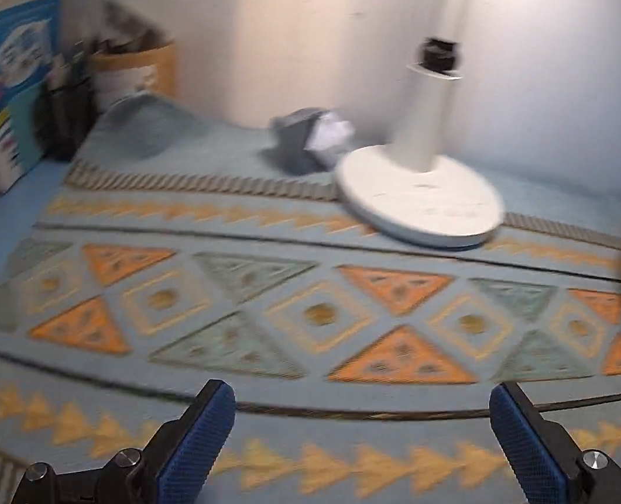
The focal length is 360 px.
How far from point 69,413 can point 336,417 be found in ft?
0.486

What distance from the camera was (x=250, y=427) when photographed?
0.160m

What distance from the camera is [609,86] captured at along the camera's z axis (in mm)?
306

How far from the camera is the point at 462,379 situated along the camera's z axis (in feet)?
0.610

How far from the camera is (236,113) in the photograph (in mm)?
404

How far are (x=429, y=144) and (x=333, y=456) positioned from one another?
0.283 m

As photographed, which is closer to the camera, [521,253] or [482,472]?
[482,472]

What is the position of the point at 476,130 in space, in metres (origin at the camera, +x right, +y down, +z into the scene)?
(0.194, -0.153, 0.385)

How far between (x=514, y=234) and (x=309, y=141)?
21.3 cm

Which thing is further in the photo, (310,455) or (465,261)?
(465,261)

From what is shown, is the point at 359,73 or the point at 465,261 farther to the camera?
the point at 359,73

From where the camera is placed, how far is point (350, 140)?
404 millimetres

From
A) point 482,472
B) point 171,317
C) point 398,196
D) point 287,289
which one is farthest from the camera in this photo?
point 398,196

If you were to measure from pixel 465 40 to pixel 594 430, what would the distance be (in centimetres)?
38.7

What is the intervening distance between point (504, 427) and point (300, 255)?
0.190m

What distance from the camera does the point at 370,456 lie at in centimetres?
15.1

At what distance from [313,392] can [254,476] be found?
55 millimetres

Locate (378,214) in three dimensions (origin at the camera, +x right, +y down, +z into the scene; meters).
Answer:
(0.053, -0.030, 0.277)

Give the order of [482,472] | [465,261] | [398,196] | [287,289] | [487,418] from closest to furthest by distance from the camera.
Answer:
[482,472] < [487,418] < [287,289] < [465,261] < [398,196]

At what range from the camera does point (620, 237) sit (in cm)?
33.7

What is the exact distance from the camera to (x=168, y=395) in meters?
0.168

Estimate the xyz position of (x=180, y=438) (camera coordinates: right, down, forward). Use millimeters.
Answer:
(-33, 44, 76)

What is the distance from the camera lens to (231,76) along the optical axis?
1.229 ft
